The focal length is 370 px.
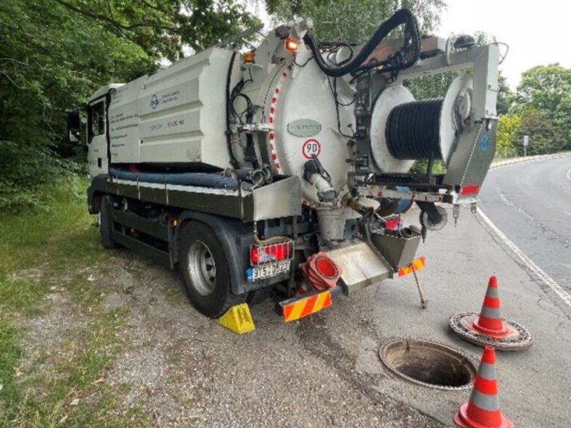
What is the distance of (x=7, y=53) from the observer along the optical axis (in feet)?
20.0

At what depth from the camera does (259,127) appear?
11.3 feet

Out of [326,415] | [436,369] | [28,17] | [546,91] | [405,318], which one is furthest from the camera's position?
[546,91]

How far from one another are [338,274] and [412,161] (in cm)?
149

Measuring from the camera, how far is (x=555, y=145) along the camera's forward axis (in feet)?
170

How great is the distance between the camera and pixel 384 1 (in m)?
12.0

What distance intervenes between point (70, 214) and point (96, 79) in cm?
329

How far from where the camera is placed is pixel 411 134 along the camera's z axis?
3.44m

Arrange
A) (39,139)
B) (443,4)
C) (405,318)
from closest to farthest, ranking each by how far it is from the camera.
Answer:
(405,318) < (39,139) < (443,4)

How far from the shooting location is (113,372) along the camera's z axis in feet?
9.29

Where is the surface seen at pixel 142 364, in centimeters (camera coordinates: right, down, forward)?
(-118, 122, 297)

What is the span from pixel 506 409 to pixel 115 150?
564 centimetres

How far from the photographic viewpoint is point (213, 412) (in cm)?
251

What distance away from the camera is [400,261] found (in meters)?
3.91

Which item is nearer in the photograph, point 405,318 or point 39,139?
point 405,318

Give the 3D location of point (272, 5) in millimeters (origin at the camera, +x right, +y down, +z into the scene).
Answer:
(-224, -3294, 5643)

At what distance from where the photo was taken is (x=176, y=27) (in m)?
6.21

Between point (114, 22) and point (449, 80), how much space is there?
32.2ft

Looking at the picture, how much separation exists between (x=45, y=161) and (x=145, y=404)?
813 cm

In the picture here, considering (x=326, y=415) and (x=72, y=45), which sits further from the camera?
(x=72, y=45)

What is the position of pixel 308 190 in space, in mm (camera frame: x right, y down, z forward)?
(215, -243, 3643)

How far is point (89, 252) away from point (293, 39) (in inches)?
189
